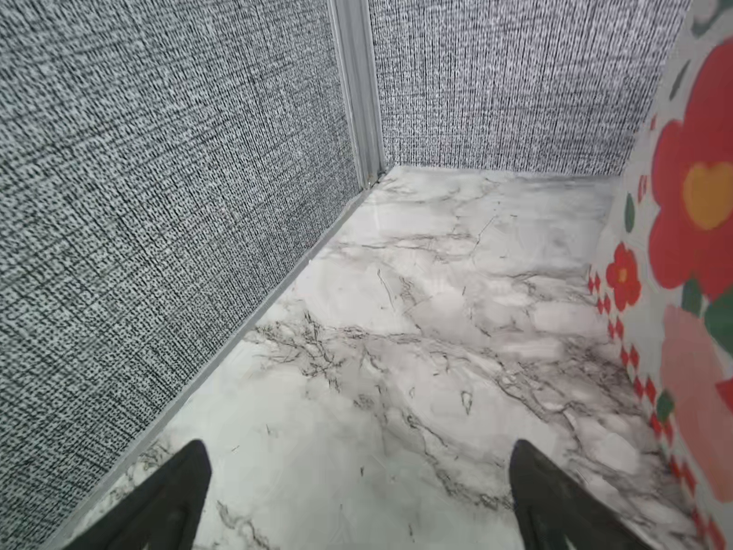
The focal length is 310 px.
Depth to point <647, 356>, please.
The range from the camera to point <647, 356> is 18.9 cm.
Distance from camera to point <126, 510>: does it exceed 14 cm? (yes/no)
no
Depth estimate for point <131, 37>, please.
The camera's distance to point <131, 37> comes out to 24.1 cm.
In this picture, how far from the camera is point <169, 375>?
The camera's distance to point <169, 375> comes out to 31.2 cm.
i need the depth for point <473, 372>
The estimated depth of point <473, 372> from the camera is 23.4 cm.
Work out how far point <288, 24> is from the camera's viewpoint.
From the viewpoint of this photo, point <288, 24> is 37.5 cm away.
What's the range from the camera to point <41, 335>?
The photo places point <41, 335> at a depth of 22.0 cm.
